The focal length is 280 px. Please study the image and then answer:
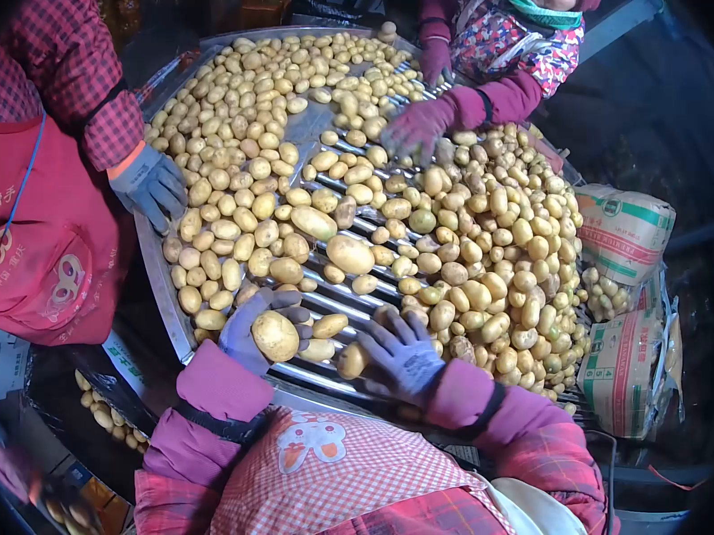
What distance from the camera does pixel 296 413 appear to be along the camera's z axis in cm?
28.6

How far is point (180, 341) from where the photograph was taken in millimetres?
307

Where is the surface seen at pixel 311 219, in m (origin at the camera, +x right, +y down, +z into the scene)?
(-0.071, -0.075, 0.418)

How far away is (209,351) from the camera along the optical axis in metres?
0.260

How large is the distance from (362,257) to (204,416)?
0.314 m

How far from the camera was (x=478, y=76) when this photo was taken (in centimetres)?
61.1

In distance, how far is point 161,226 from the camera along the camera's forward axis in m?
0.348

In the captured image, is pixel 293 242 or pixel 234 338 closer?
pixel 234 338

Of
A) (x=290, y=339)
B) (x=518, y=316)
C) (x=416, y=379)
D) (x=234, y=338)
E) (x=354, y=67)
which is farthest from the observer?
(x=354, y=67)

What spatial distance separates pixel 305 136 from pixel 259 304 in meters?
0.357

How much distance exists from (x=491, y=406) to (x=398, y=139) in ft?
1.634

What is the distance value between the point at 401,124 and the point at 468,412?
521 millimetres

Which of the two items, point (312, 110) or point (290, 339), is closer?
point (290, 339)

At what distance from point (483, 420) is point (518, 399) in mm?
55

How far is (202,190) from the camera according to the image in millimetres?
384

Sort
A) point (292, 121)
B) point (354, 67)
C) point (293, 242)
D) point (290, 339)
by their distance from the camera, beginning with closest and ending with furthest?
point (290, 339) < point (293, 242) < point (292, 121) < point (354, 67)

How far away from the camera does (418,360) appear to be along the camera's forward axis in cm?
37.2

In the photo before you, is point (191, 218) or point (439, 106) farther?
point (439, 106)

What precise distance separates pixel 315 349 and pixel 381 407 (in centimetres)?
18.2

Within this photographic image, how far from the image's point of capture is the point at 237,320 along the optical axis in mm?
288

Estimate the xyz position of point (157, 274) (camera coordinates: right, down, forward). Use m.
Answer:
(-0.281, 0.011, 0.315)

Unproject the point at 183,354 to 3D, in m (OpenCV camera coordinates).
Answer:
(-0.233, 0.119, 0.304)

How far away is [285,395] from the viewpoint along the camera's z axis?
34.1 cm
